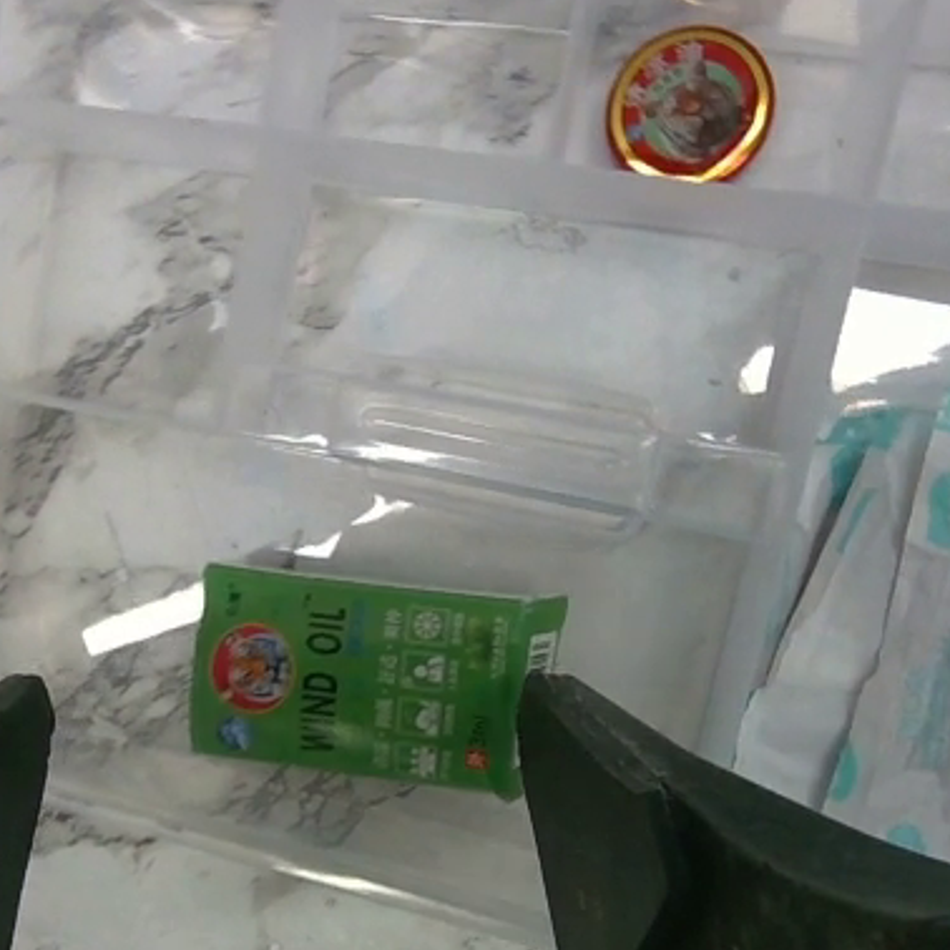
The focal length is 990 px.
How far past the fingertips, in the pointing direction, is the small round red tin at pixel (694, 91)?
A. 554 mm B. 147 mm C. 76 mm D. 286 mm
C
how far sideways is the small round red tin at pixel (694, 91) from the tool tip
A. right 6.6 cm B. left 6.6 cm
A
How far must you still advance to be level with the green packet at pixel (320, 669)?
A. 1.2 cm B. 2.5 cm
A
